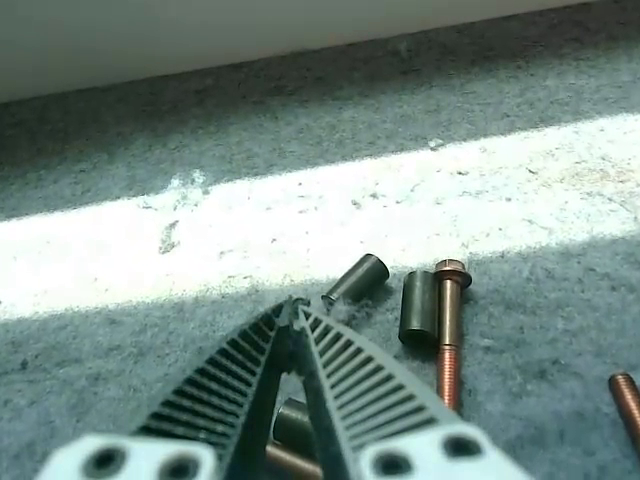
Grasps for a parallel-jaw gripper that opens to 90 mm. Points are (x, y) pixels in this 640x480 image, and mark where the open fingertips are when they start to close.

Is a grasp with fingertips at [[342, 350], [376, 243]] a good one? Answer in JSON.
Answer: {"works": true}

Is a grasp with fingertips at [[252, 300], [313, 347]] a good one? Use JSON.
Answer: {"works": false, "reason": "misses"}

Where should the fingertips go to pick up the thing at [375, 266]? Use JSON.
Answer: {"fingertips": [[331, 273], [383, 313]]}

